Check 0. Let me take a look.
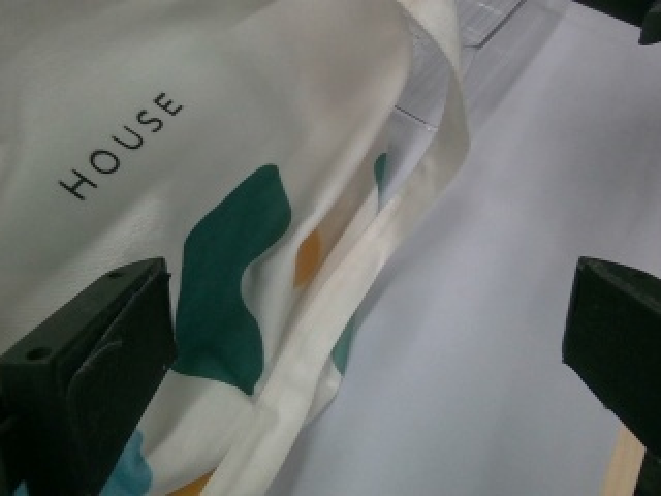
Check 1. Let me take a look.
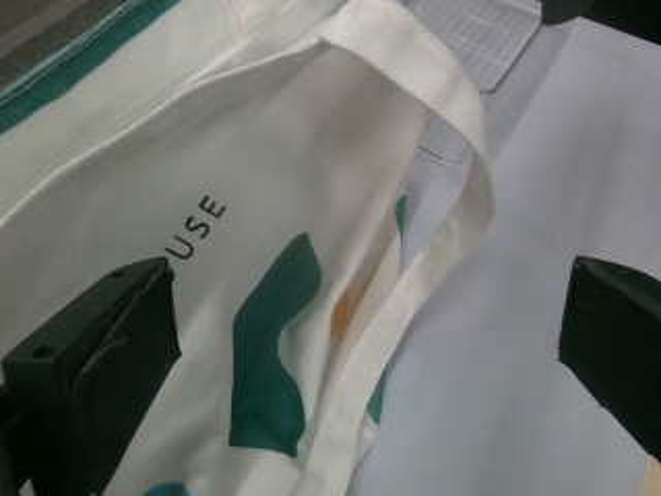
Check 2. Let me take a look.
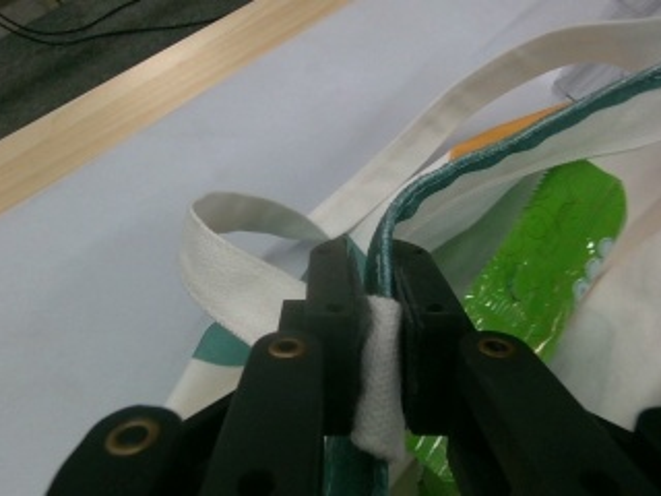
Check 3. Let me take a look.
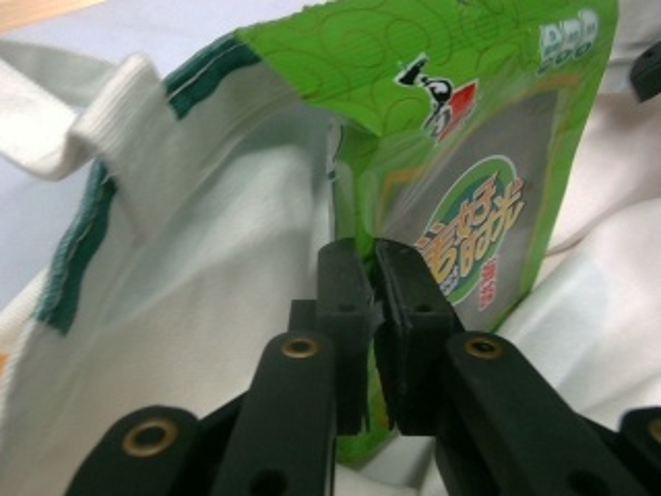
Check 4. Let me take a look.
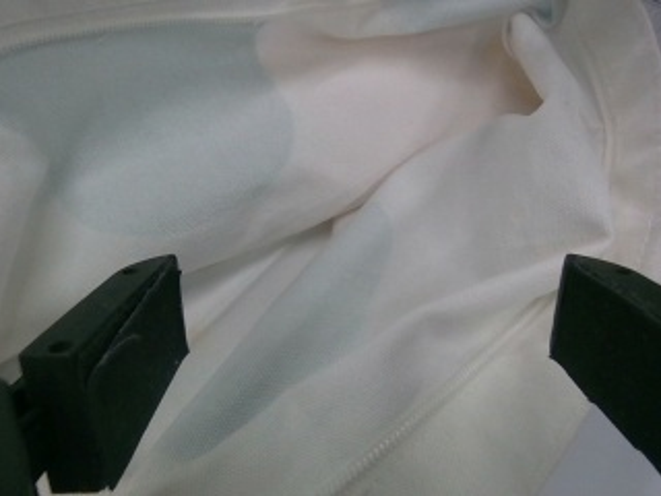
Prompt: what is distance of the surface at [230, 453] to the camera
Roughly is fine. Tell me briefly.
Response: Estimated at 5 inches.

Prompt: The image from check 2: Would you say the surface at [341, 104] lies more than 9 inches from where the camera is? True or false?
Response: true

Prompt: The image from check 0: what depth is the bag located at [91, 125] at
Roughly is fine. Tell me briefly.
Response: Estimated at 6 inches.

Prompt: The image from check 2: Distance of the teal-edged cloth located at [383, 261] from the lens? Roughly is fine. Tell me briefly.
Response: 5 inches, roughly.

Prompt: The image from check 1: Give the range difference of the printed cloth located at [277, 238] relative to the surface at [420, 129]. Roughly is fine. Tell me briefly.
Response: Approximately -3 inches.

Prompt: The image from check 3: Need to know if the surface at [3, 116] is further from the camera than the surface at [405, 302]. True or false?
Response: true

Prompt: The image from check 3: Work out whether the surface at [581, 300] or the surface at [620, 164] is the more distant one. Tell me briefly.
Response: The surface at [620, 164], I'd say.

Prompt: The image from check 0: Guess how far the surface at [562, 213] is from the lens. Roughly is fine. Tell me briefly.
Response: It's about 13 inches away.

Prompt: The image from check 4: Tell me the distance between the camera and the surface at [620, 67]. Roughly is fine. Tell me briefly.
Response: 7 inches.

